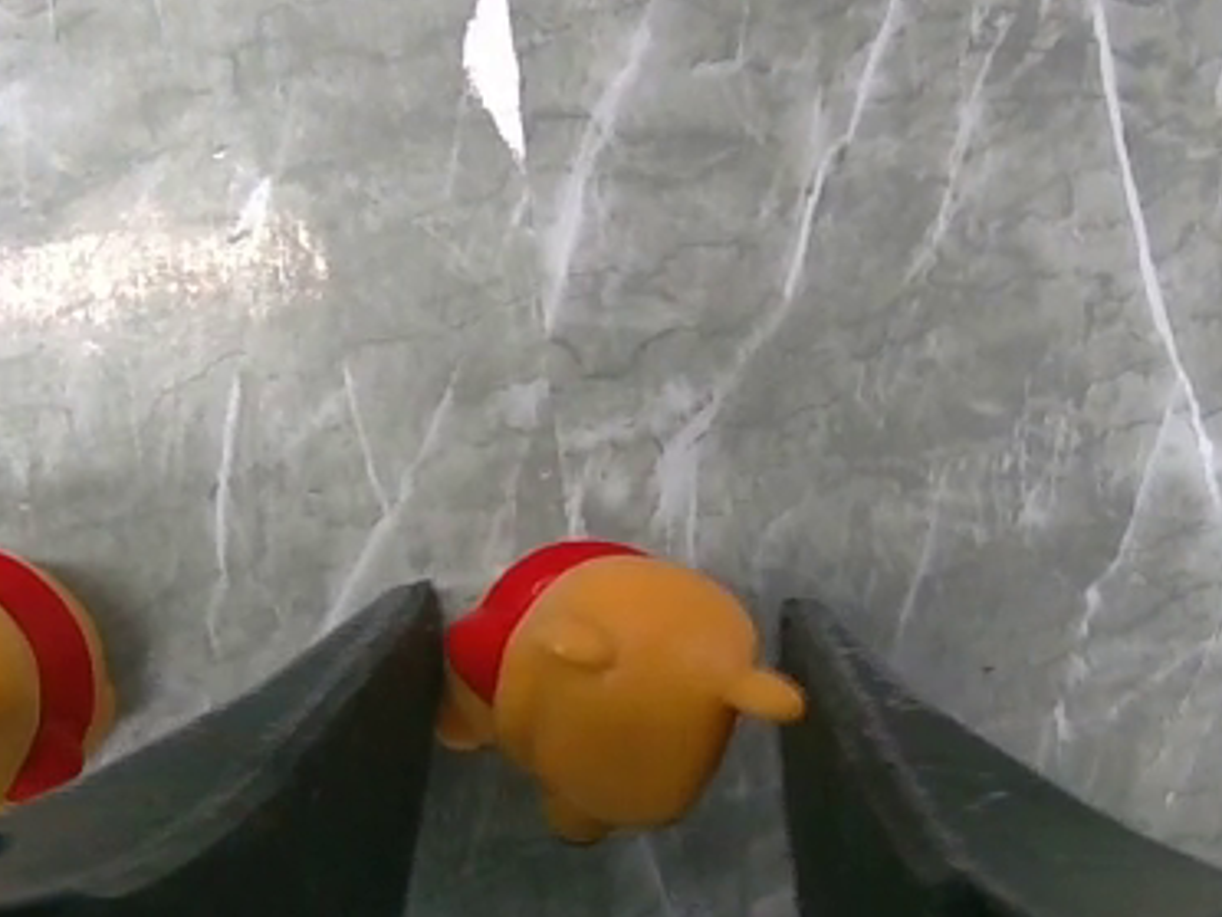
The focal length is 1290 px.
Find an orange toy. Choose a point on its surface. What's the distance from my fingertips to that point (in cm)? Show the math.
Where the fingertips would meet: pixel (604, 625), depth ≈ 14.9 cm
Orange toy: pixel (612, 678), depth ≈ 11.5 cm
Ahead = object depth - fingertip depth = 11.5 - 14.9 = -3.4 cm
Right of the fingertips ≈ 0.2 cm
Down from the fingertips ≈ 0.1 cm
Total distance = sqrt(ahead^2 + right^2 + down^2) = sqrt((-3.4)^2 + 0.2^2 + 0.1^2) = 3.4 cm
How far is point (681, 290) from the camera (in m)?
0.16
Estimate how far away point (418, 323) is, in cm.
15.5
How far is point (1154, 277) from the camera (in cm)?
17.2
